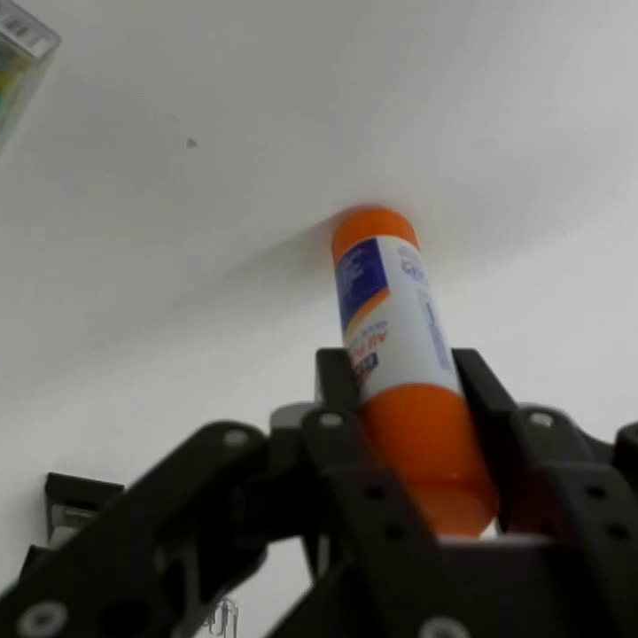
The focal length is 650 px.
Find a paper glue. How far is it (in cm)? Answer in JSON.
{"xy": [399, 331], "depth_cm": 15.8}
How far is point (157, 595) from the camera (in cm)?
8.6
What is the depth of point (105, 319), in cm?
24.3
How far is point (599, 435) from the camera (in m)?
0.27
